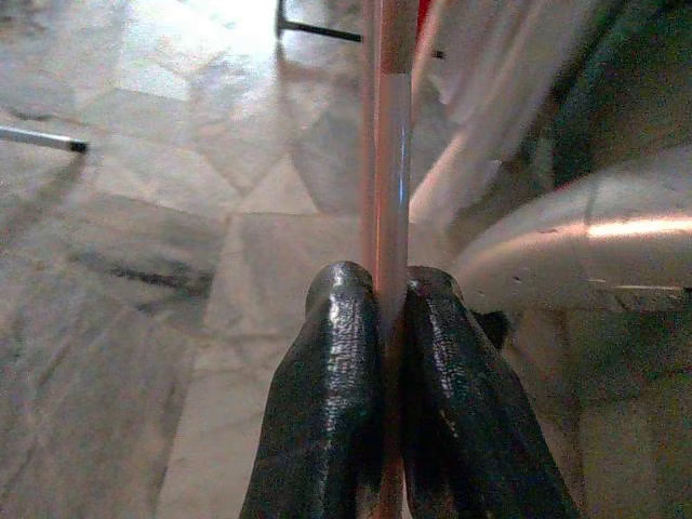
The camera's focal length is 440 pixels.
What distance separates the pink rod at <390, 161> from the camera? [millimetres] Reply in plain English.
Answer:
The distance from the camera to the pink rod at <390, 161> is 75 mm.
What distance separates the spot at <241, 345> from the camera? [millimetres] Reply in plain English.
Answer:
The distance from the camera to the spot at <241, 345> is 766 mm.
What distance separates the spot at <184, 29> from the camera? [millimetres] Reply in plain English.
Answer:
The distance from the camera to the spot at <184, 29> is 1083 mm.
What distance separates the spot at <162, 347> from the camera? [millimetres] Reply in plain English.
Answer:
The distance from the camera to the spot at <162, 347> is 740 mm.
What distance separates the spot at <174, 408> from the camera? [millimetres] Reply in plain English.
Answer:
The distance from the camera to the spot at <174, 408> is 701 mm.
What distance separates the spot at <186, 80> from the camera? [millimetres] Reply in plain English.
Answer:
The distance from the camera to the spot at <186, 80> is 1005 mm.
